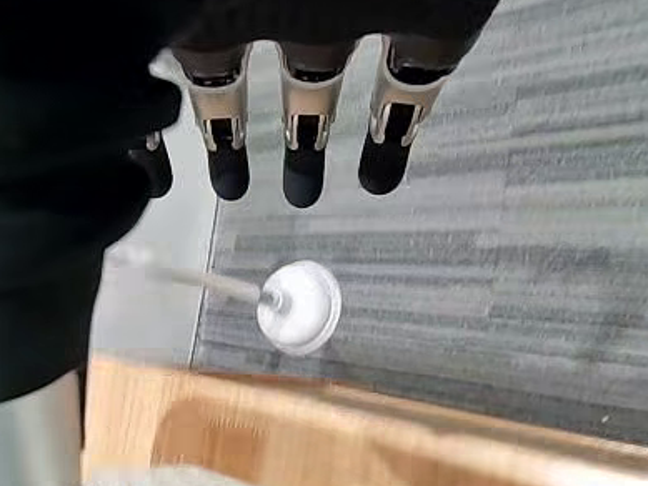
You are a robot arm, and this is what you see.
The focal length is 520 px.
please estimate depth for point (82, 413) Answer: Approximately 0.070 m.
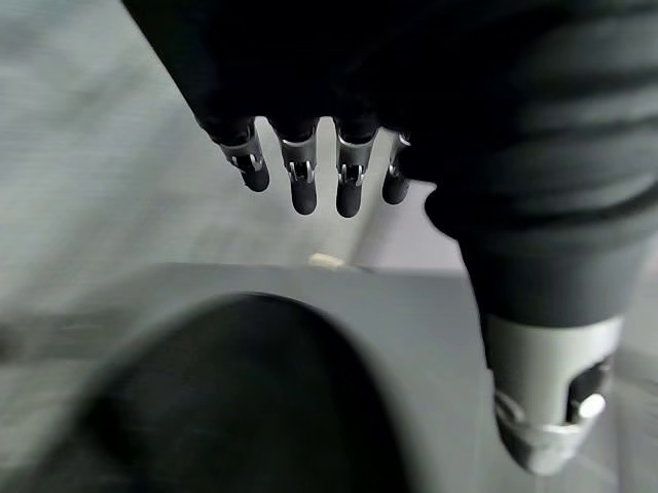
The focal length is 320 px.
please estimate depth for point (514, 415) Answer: Approximately 0.087 m.
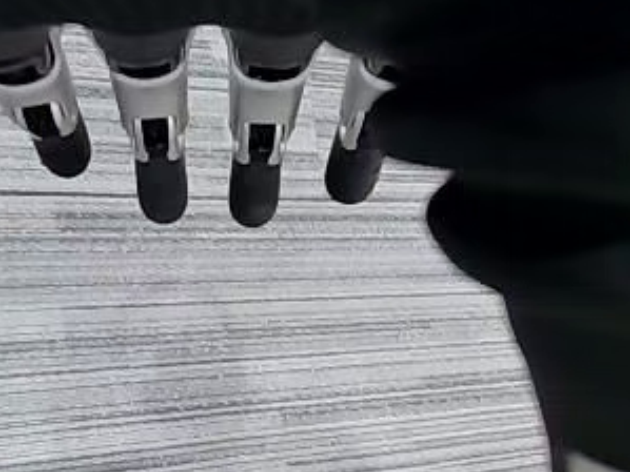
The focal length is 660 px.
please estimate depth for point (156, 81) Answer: Approximately 0.148 m.
